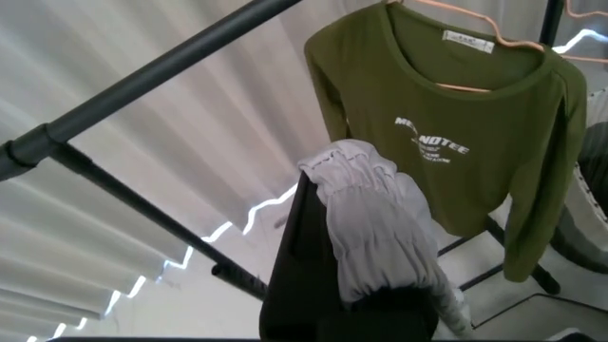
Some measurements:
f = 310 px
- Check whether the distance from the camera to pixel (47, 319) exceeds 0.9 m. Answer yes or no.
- yes
